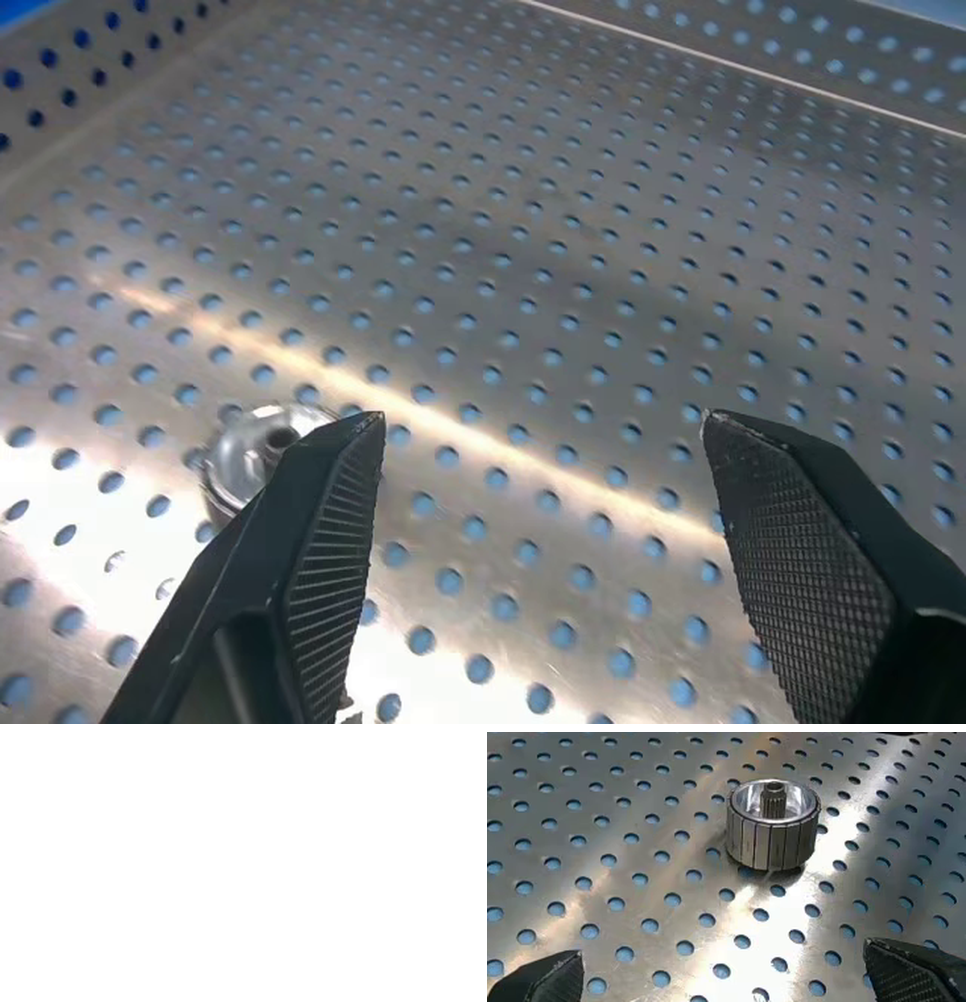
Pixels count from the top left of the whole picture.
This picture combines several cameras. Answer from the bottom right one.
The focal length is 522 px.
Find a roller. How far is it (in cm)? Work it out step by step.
Position in the image: (772, 822)
Edges: (726, 826), (817, 826)
Size in pixels = 817 - 726 = 91 px
True size ≈ 4.3 cm
Depth = focal length · true size / size in pixels = 522 · 4.3 / 91 = 24.7 cm
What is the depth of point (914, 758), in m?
0.33
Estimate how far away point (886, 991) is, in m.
0.10
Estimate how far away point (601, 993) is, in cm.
20.5
